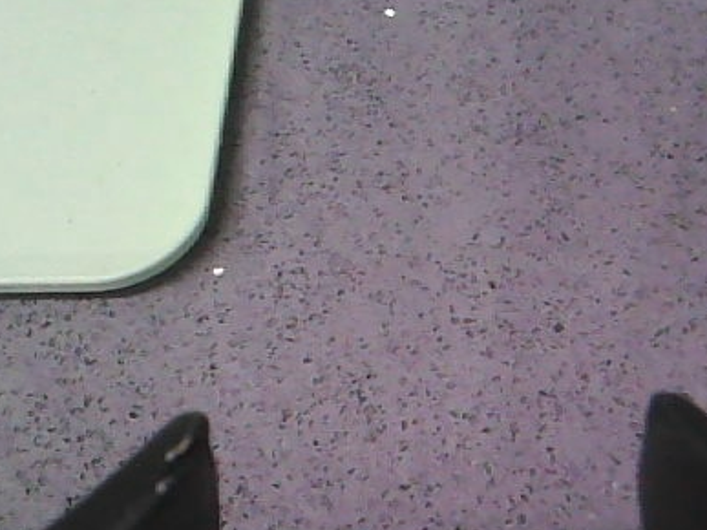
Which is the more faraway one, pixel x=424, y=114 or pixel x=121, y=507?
Pixel x=424, y=114
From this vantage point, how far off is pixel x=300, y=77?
36.3 centimeters
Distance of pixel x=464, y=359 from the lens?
28.9 centimeters
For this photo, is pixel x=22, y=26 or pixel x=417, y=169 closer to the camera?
Pixel x=417, y=169
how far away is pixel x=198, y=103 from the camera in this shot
35.5 centimeters
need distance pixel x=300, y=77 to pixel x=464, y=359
14.1 centimeters
